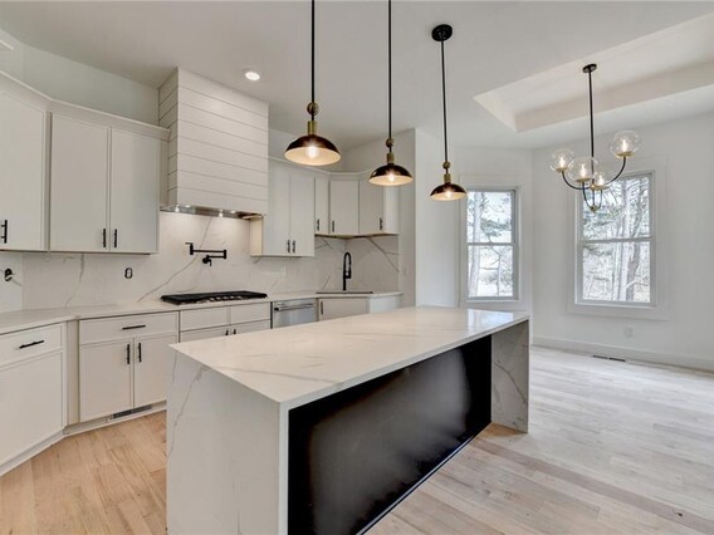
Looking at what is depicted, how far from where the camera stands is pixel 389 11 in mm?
2244

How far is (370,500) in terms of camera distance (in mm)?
1697

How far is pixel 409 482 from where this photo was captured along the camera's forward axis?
75.6 inches

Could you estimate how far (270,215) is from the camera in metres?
3.93

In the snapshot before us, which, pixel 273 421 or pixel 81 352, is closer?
pixel 273 421

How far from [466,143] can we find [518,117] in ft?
2.33

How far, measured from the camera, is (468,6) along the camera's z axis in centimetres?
227

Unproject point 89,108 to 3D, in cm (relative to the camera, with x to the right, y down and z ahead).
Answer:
(-217, -130, 295)

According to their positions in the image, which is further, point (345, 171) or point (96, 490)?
point (345, 171)

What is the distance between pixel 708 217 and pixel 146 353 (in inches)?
230

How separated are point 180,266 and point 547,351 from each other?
185 inches

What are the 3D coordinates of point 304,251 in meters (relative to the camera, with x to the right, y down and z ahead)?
(-0.62, -0.19, 4.24)

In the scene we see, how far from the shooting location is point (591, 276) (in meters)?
4.62

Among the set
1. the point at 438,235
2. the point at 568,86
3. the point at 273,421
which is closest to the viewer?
the point at 273,421

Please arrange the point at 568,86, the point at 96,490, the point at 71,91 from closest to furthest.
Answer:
the point at 96,490 → the point at 71,91 → the point at 568,86

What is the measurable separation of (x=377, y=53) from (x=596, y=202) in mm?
3650

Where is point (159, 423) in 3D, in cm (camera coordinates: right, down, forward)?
(-153, 121, 278)

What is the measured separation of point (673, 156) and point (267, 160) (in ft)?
15.5

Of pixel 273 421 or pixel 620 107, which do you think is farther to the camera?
pixel 620 107

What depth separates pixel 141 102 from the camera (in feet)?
10.9

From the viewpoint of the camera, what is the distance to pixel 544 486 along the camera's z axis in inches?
75.2

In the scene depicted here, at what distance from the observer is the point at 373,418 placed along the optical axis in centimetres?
174

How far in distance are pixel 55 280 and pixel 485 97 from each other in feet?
14.2
